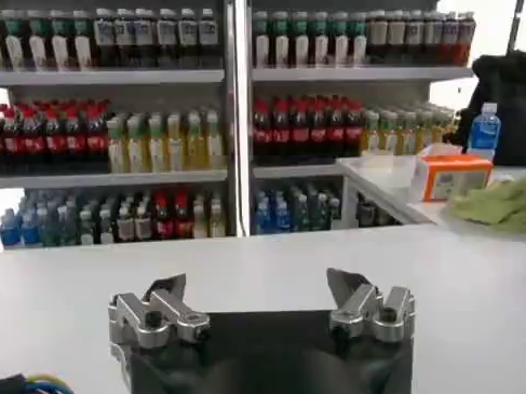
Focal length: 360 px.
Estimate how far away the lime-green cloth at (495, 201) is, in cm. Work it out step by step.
Physical size ≈ 9.2 cm
Endpoints: (494, 183), (499, 229)
Size in pixels = sqrt((499 - 494)^2 + (229 - 183)^2) = 46 px
Distance = focal length * physical size / size in pixels = 360 * 9.2 / 46 = 72.0 cm
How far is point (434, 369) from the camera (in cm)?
34.7
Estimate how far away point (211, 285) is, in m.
0.490
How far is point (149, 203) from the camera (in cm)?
145.6
